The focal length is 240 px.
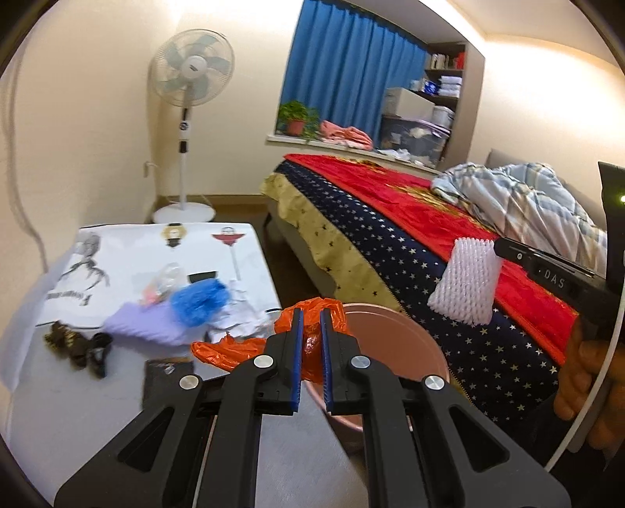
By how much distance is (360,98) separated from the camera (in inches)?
81.43

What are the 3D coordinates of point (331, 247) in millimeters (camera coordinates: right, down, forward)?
(51, -22, 654)

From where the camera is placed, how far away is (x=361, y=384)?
6.6cm

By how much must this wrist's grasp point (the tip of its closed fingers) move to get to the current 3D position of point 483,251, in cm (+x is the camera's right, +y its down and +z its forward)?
(17.2, -3.9, 6.9)

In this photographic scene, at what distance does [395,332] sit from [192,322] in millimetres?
352

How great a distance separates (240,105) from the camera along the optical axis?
1.250 metres

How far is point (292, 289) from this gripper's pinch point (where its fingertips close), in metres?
0.895

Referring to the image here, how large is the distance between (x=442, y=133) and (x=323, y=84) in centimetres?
128.7

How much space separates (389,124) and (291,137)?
1289 millimetres

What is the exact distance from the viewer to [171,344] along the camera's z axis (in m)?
0.239

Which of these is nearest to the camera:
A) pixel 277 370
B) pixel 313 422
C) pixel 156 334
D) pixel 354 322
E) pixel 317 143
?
pixel 277 370

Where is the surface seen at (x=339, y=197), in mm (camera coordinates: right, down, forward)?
(74, -159, 649)

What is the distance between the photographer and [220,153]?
136.8 centimetres

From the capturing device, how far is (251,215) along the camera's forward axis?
4.918 ft

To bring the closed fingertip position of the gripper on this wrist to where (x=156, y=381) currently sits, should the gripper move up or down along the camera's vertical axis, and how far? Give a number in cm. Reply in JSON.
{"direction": "down", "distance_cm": 11.7}

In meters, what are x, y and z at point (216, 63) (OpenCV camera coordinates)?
(-0.474, -0.944, 0.836)

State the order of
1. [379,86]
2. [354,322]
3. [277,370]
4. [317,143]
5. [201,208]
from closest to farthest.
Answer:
[277,370]
[354,322]
[201,208]
[317,143]
[379,86]

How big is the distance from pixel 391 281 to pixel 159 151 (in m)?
1.493

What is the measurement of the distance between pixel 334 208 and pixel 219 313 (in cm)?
45.8

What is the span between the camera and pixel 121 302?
0.996ft

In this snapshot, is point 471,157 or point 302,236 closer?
point 302,236

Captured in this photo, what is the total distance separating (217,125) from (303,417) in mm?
1543

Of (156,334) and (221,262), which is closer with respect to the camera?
(156,334)

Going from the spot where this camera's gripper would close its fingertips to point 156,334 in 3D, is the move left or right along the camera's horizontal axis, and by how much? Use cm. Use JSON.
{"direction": "left", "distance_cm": 19.5}

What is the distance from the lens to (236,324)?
0.944 feet

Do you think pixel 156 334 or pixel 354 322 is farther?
pixel 354 322

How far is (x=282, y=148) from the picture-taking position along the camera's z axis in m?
1.535
